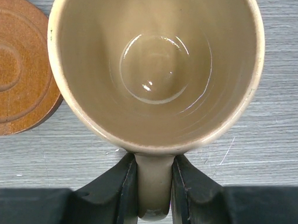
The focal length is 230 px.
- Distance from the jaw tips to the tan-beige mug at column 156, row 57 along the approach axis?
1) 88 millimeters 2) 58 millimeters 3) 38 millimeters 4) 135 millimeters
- 2
